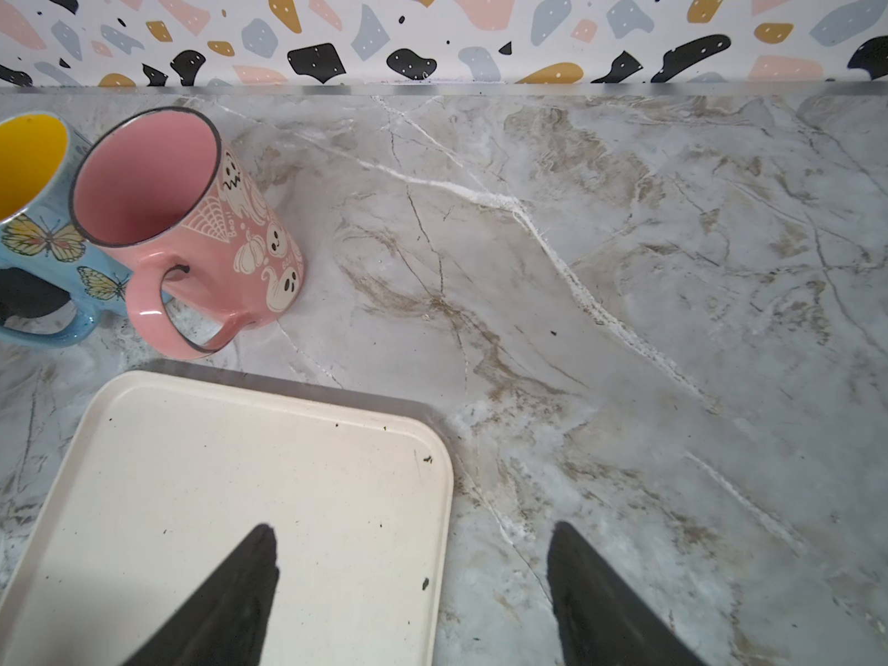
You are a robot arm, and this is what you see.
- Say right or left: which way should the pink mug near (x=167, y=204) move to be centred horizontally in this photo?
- right
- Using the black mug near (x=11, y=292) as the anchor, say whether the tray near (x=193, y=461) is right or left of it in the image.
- right
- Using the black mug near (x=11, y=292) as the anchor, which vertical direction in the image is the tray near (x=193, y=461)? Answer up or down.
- down
